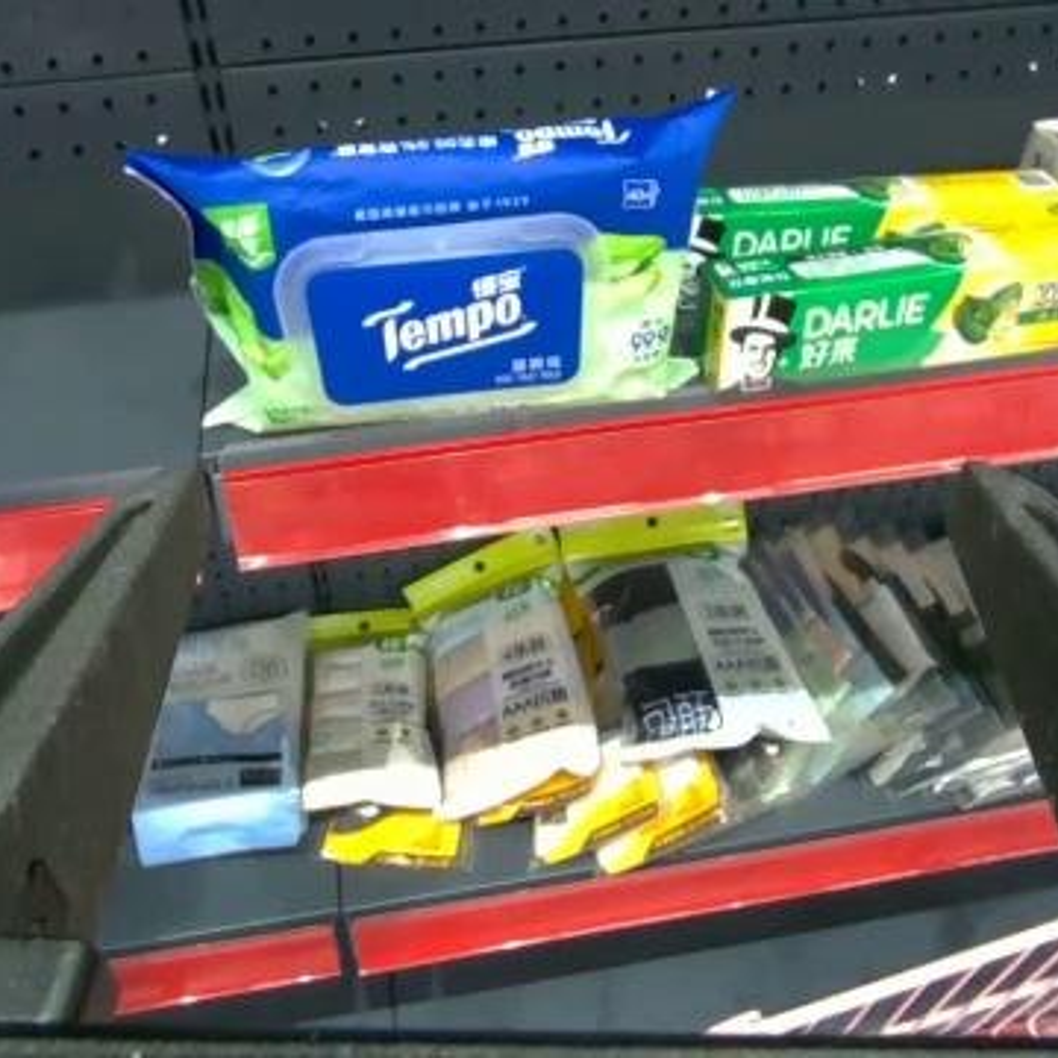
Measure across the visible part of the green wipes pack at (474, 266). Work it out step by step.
True span ≈ 14.2 cm
Edge pixels: (200, 295), (682, 245)
Apparent span = √((682 − 200)² + (295 − 245)²) = 485 px
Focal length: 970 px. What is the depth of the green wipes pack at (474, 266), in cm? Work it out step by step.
Distance from the camera = focal length × true span / apparent span = 970 × 14.2 / 485 = 28.4 cm
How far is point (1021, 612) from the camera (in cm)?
11.0
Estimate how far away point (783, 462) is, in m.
0.32
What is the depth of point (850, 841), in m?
0.58
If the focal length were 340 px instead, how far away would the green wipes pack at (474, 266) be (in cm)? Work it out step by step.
Distance from the camera = focal length × true span / apparent span = 340 × 14.2 / 485 = 10.0 cm
